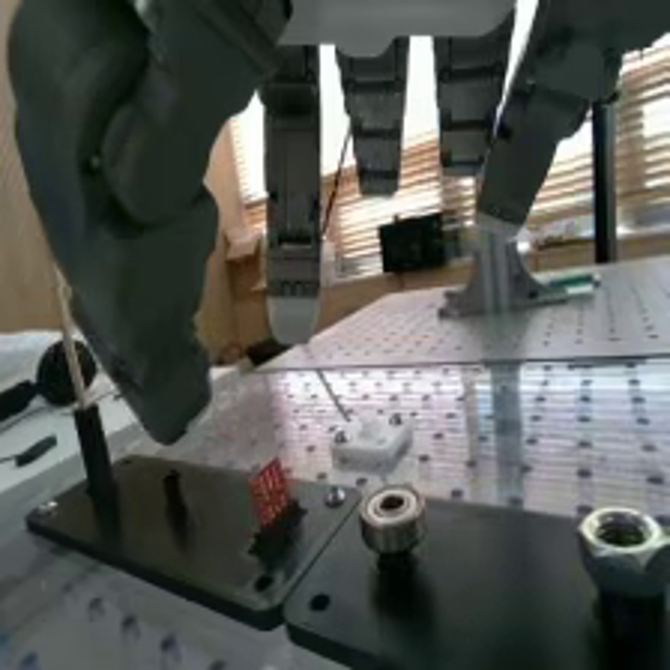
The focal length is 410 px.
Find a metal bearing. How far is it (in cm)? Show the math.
Location: (393, 518)
Edge pixels: (360, 520), (423, 520)
Size in pixels = 423 - 360 = 63 px
True size ≈ 2.1 cm
Distance from the camera = focal length × true size / size in pixels = 410 × 2.1 / 63 = 13.7 cm
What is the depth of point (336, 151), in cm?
319.1
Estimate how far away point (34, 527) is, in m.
0.240
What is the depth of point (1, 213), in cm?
209.3
